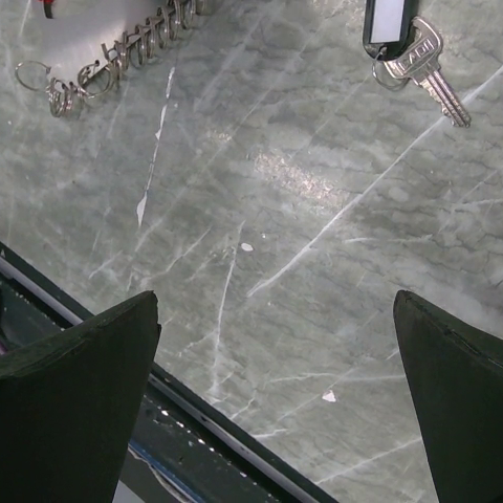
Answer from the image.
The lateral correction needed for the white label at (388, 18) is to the right.
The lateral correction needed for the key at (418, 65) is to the right.
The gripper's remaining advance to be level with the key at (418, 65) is 10.1 centimeters.
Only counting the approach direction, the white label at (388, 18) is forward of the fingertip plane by 11.4 centimeters.
